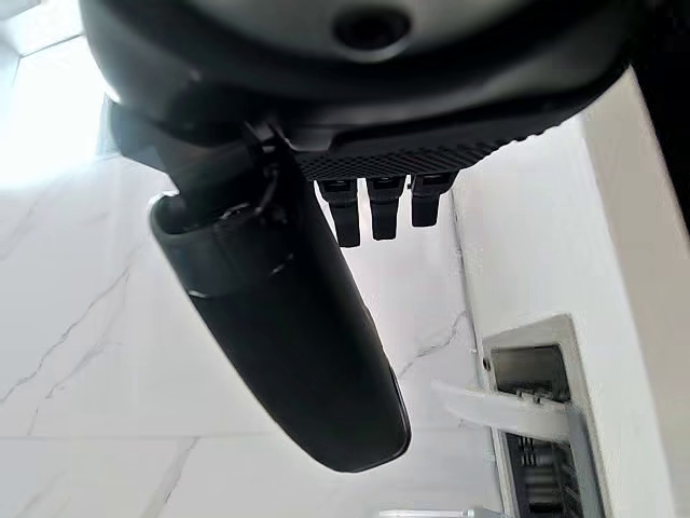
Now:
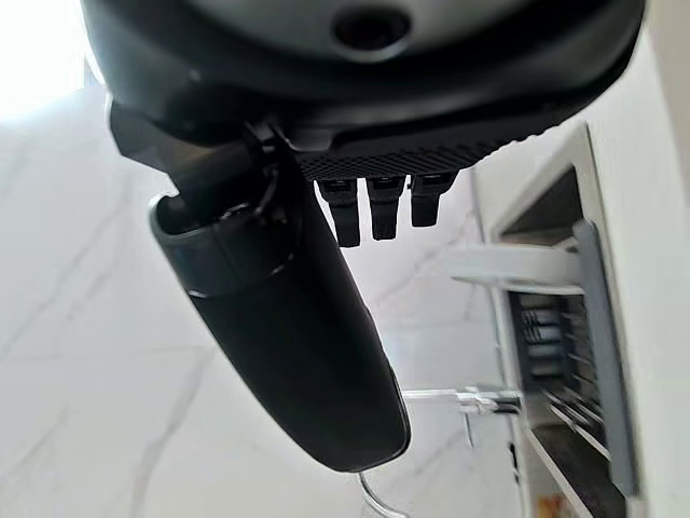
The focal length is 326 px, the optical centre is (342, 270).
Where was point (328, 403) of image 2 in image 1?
on the gripper
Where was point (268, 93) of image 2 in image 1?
on the gripper
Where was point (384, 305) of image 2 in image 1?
hidden
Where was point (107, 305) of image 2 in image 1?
[87, 385]
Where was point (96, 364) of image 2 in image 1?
[66, 449]
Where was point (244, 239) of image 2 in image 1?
on the gripper
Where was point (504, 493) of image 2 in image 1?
out of view
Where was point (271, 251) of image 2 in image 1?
on the gripper
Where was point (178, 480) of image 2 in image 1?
out of view
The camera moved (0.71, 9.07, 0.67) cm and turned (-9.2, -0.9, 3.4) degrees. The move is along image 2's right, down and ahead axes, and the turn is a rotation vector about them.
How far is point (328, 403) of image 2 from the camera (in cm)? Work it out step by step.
Same point in image 1: it moves with the camera, so can't triangulate
Depth by eye ≈ 7.6 cm
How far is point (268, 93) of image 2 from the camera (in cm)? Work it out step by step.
Same point in image 1: it moves with the camera, so can't triangulate
Depth by eye ≈ 4.9 cm
